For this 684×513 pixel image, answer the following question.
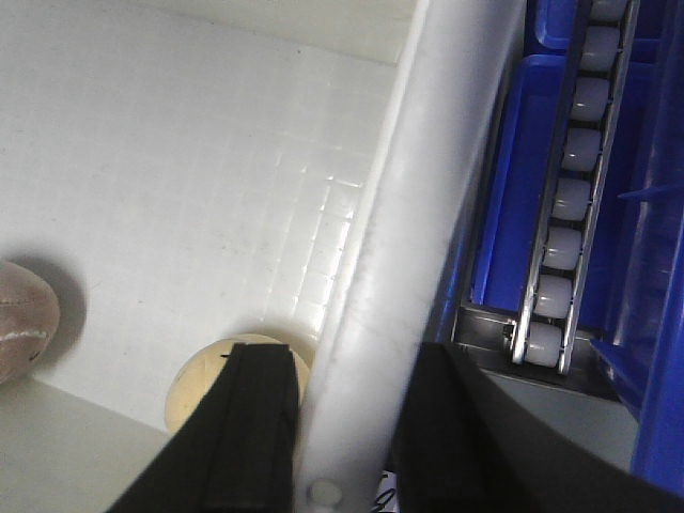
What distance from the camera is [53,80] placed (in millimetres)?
369

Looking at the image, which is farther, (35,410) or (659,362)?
(35,410)

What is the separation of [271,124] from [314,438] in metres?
0.264

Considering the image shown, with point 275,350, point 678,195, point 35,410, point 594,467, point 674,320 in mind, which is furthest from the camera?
point 35,410

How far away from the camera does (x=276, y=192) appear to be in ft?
1.059

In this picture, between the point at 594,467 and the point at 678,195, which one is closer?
the point at 594,467

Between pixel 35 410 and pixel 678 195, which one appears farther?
pixel 35 410

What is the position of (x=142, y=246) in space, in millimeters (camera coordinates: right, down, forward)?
(-127, 3, 336)

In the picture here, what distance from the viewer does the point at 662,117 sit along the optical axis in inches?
13.33

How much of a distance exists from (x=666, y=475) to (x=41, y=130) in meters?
0.412

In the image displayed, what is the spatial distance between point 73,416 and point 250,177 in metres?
0.188

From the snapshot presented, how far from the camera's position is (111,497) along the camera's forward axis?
26.4 cm

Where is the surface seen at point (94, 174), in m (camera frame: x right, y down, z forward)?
(-0.164, -0.044, 0.349)

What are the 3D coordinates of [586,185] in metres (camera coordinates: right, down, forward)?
(0.181, -0.041, 0.393)

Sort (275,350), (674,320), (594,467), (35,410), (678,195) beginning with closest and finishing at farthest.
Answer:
(594,467) → (275,350) → (674,320) → (678,195) → (35,410)

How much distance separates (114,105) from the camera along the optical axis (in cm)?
35.2

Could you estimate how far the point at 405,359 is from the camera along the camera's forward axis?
8.2cm

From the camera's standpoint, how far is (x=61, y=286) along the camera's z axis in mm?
368

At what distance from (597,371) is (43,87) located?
0.432m

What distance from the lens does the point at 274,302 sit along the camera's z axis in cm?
33.9

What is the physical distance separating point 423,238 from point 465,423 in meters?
0.031

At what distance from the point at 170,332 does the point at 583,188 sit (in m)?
0.311

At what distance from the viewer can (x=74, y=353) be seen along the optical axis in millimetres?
361
